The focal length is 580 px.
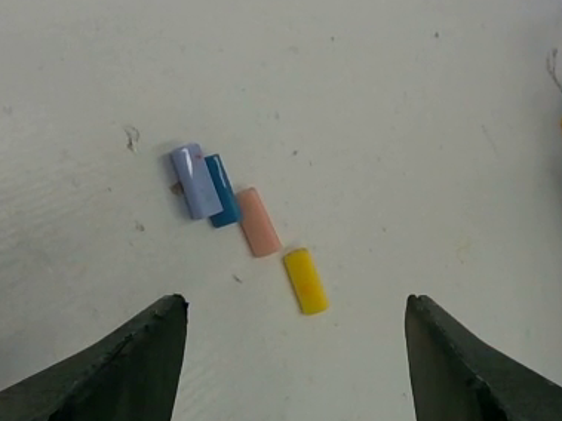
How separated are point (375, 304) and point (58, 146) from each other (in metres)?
0.180

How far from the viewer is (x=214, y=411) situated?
0.238m

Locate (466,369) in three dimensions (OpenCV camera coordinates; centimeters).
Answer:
(3.0, 2.6, 9.3)

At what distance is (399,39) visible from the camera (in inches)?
14.55

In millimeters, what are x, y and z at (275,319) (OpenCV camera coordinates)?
(-2, 50, 266)

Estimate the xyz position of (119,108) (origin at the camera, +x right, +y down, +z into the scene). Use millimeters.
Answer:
(-63, -40, 233)

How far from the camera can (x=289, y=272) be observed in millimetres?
274

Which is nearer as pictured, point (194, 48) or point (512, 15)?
point (194, 48)

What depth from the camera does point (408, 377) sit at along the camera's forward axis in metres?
0.321

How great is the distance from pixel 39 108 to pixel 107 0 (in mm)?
56

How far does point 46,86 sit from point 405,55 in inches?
9.25

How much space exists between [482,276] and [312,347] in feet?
0.556

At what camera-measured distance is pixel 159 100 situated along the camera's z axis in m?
0.246

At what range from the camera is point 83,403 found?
0.084 metres

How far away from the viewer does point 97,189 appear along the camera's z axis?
0.222m

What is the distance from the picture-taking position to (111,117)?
0.230 metres

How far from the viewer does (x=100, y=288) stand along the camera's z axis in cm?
21.6

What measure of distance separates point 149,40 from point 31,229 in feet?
0.304

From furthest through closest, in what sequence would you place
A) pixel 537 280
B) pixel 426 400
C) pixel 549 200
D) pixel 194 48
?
1. pixel 549 200
2. pixel 537 280
3. pixel 194 48
4. pixel 426 400

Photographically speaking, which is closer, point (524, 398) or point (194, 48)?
point (524, 398)

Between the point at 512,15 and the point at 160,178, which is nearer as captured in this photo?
the point at 160,178

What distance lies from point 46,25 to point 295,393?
0.185m

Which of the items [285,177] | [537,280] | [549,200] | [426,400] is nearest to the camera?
[426,400]
